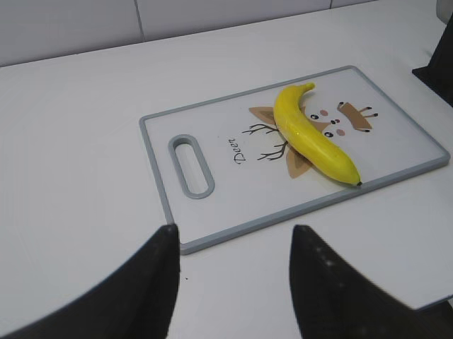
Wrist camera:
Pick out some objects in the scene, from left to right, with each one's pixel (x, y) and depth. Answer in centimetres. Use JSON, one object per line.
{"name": "white cutting board", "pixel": [255, 186], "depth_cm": 41.7}
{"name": "yellow banana", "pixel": [294, 126], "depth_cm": 43.7}

